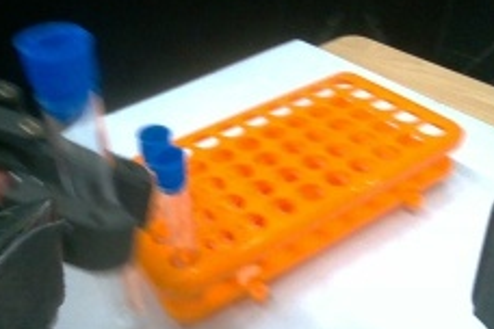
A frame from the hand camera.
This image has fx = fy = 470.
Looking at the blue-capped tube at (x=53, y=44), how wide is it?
~0.6in
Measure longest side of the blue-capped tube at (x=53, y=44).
~2.0in
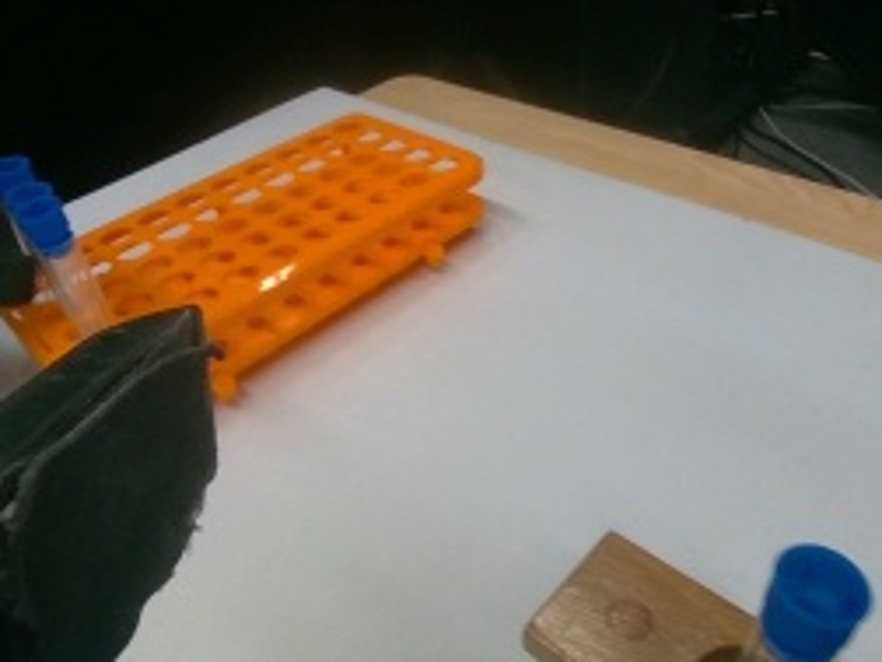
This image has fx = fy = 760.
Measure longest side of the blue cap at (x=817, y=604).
~0.8in
